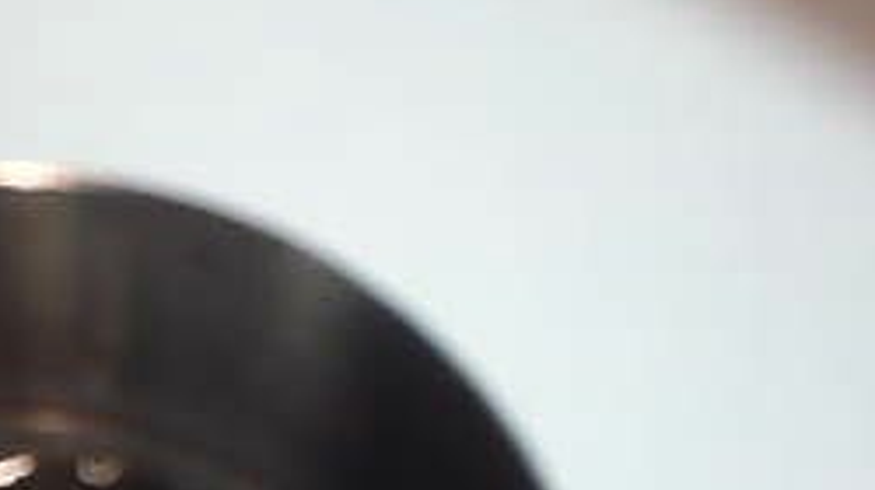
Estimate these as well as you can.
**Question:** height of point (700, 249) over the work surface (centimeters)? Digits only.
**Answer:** 0.0

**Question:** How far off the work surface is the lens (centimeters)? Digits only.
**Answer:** 34.7

